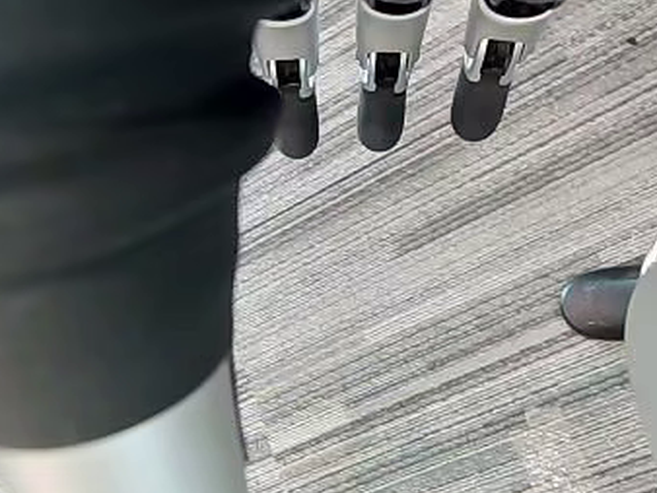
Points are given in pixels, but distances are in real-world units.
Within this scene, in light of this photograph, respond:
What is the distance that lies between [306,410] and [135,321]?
0.639 meters

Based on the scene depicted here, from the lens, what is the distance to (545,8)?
13.2 centimetres

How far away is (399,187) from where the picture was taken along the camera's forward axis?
640mm

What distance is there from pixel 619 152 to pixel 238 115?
587 mm

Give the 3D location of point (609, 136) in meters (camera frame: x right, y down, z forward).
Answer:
(0.276, -0.108, 0.565)

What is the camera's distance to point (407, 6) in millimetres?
144

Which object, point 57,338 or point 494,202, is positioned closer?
point 57,338

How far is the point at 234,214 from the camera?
0.069 metres

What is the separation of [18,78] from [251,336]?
0.668m

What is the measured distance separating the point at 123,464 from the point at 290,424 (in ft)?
2.114

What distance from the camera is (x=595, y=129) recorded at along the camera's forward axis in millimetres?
570

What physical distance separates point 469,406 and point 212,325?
586 millimetres

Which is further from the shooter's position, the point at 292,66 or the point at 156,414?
the point at 292,66

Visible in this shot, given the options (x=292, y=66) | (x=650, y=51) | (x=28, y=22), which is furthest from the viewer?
(x=650, y=51)

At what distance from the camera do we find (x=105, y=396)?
0.188ft

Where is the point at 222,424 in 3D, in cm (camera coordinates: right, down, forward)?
(-1.2, 2.0, 7.0)

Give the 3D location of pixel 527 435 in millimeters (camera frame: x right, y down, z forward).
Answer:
(195, 184, 591)

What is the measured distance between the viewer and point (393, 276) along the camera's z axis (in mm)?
641

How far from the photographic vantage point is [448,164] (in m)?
0.622

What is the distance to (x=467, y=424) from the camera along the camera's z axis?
61.2cm

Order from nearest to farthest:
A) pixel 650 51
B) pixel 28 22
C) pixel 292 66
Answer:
1. pixel 28 22
2. pixel 292 66
3. pixel 650 51

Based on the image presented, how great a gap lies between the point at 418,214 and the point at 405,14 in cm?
49.1

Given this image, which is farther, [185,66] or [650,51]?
[650,51]
